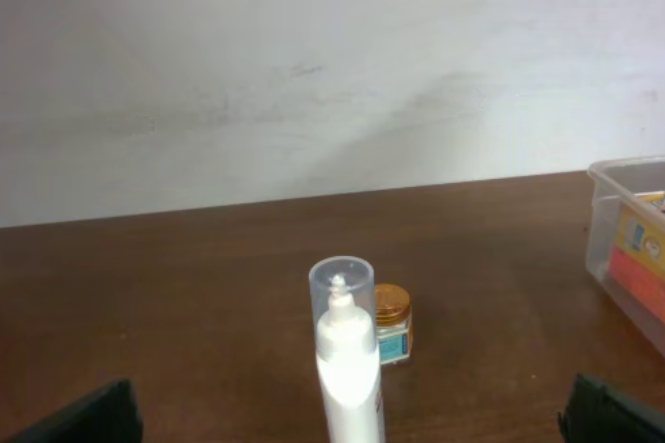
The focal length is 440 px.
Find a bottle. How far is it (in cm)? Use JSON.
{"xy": [341, 275], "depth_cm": 19.2}
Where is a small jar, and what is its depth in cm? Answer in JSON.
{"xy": [392, 297], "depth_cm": 31.8}
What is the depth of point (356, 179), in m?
0.626
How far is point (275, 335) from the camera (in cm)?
37.9
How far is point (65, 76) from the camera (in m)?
0.543
